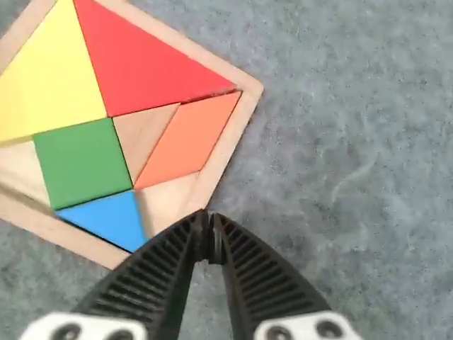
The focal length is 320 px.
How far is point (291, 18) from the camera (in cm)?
20.1
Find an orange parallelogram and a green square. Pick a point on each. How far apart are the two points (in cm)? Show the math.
Orange parallelogram: at (192, 138), depth ≈ 16.2 cm
Green square: at (81, 159), depth ≈ 14.9 cm
Gap across the image ≈ 5.1 cm
Depth gap = 16.2 - 14.9 = 1.3 cm
Total distance = √(gap across the image² + depth gap²) = √(5.1² + 1.3²) = 5.3 cm
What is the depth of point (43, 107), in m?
0.149
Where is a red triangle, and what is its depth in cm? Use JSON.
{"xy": [142, 64], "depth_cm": 16.2}
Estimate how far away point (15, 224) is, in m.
0.141
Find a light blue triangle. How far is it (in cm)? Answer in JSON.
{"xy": [110, 220], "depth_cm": 14.9}
